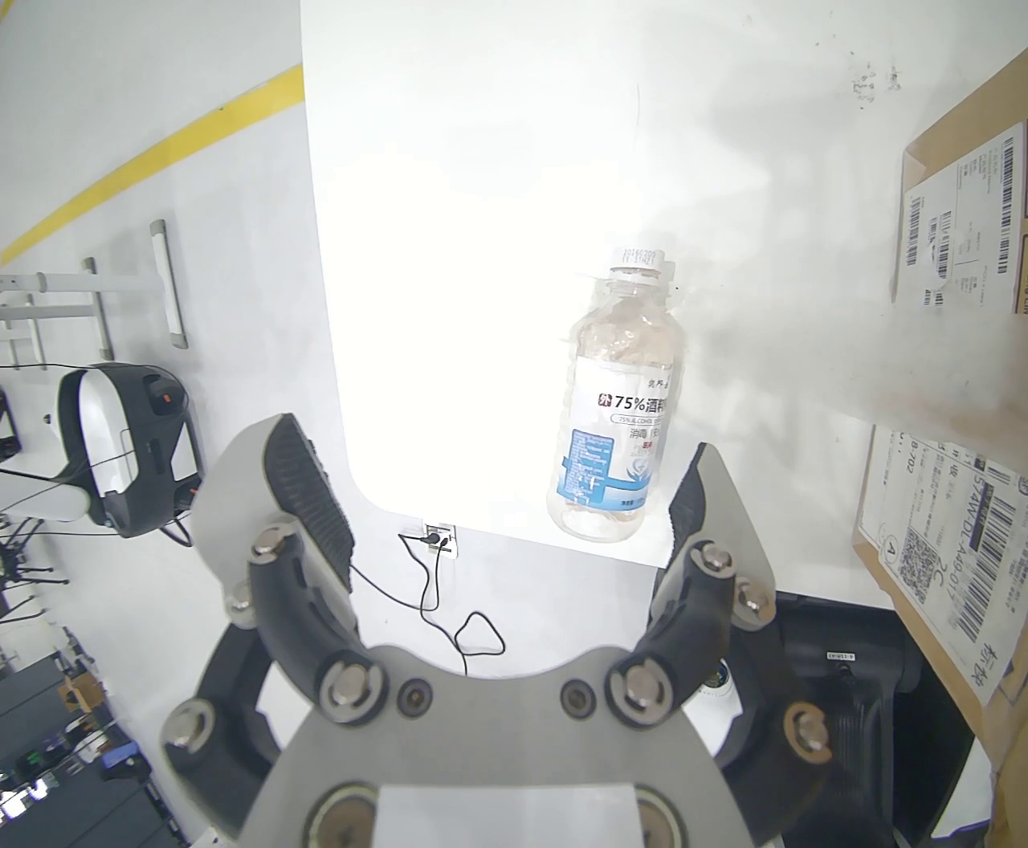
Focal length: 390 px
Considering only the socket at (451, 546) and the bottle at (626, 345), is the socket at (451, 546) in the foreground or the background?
The background

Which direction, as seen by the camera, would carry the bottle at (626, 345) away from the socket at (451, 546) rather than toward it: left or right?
Right

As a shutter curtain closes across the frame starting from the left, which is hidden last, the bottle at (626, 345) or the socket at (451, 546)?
The bottle

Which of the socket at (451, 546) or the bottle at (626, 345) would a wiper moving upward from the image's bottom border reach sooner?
The socket

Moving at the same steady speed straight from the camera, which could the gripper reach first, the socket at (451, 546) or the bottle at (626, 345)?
The bottle

